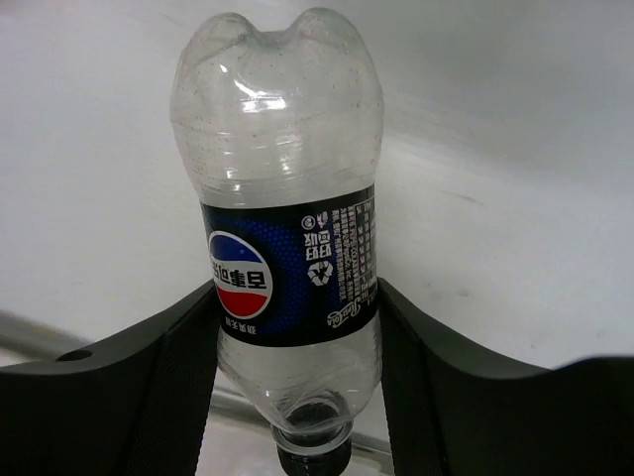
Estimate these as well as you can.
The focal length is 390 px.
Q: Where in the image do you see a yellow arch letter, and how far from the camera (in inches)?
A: I can't tell, because I don't see any yellow arch letter.
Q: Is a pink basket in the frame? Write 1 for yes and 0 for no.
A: 0
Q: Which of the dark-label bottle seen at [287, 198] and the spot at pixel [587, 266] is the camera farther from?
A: Probably the spot at pixel [587, 266].
